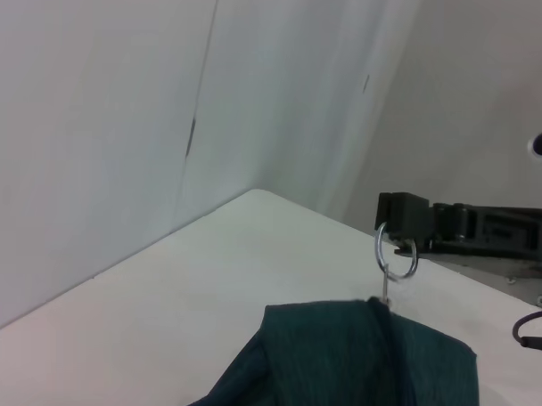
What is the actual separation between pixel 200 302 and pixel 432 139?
1.25 meters

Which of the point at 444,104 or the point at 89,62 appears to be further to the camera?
the point at 444,104

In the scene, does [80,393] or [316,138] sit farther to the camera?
[316,138]

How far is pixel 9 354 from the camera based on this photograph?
424mm

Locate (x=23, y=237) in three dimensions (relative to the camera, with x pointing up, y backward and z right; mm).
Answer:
(-27, -423, -191)

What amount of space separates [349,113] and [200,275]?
2.492 feet

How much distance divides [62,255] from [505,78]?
55.39 inches

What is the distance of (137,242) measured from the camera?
1.934ft

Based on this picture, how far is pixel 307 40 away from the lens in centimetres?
80.8

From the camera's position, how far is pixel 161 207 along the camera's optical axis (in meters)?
0.60

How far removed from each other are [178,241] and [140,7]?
290 mm

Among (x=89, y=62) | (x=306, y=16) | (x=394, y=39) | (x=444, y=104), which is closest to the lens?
(x=89, y=62)

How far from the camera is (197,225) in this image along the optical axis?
690 millimetres

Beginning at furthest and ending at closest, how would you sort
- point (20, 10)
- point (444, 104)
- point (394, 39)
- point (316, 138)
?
point (444, 104) > point (394, 39) > point (316, 138) > point (20, 10)

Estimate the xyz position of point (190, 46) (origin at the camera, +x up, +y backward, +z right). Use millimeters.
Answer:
(151, -524, -78)

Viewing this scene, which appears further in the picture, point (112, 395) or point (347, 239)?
point (347, 239)

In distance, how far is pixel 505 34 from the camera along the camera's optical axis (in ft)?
4.95

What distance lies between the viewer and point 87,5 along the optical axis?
38.4 cm

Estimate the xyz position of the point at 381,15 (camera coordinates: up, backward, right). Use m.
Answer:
(0.391, -1.140, 0.229)

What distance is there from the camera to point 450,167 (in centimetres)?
164.3

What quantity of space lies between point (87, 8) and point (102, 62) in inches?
1.83

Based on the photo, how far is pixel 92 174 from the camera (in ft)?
1.53

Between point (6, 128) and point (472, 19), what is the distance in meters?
1.44
